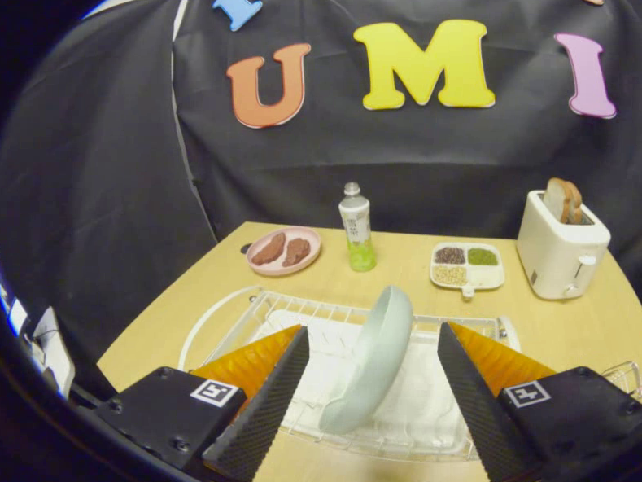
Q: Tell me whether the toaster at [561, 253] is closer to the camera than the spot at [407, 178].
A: Yes.
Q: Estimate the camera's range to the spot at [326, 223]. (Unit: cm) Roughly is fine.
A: Looking through the camera, the spot at [326, 223] is about 88 cm away.
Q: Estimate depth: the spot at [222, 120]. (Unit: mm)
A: The depth of the spot at [222, 120] is 806 mm.
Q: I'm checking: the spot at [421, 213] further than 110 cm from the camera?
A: No.
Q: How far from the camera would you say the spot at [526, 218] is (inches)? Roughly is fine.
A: The distance between the lens and the spot at [526, 218] is 18 in.
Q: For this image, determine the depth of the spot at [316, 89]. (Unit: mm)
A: The depth of the spot at [316, 89] is 640 mm.
